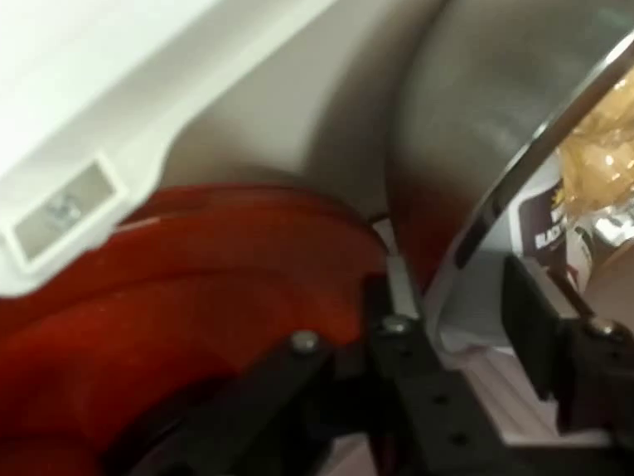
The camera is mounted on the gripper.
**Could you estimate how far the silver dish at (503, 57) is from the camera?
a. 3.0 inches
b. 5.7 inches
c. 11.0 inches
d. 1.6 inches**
b. 5.7 inches

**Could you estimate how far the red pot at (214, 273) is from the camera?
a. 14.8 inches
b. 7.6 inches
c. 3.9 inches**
b. 7.6 inches

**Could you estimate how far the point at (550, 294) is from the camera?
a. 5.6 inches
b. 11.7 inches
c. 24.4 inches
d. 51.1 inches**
a. 5.6 inches

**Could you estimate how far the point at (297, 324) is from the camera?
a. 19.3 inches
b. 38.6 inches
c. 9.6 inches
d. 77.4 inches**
c. 9.6 inches

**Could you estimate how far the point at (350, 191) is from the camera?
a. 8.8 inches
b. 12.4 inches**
a. 8.8 inches

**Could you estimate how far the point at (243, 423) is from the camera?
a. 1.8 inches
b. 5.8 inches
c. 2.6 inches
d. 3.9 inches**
d. 3.9 inches

